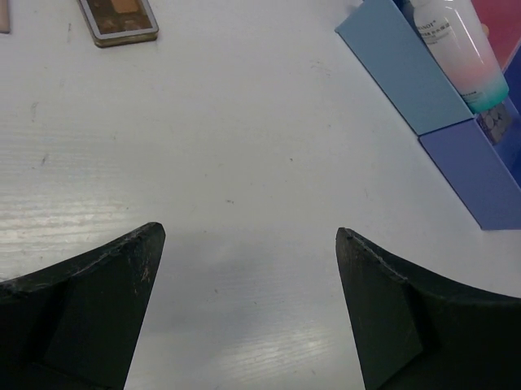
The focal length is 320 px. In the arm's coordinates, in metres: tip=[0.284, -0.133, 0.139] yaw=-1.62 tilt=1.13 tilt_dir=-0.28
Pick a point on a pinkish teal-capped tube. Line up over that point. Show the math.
Pinkish teal-capped tube: pixel (460, 49)
Spot straight below the gripper: (184, 244)
Gap right in the image ≈ 0.220 m
Gap up in the image ≈ 0.182 m
Image right, in the arm's axes = (cos(yaw), sin(yaw)) = (cos(-1.62), sin(-1.62)) = (-0.049, -0.999)
Image up, in the arm's axes = (-sin(yaw), cos(yaw)) = (0.999, -0.049)
Move = gap right * image right + gap up * image up = 0.220 * (-0.049, -0.999) + 0.182 * (0.999, -0.049) = (0.171, -0.229) m
Target = tip + move = (0.284, -0.133) + (0.171, -0.229) = (0.455, -0.362) m
Length of the move = sqrt(0.171^2 + (-0.229)^2) = 0.286 m
Already lined up (within 0.02 m)? 0.286 >= 0.02, so no
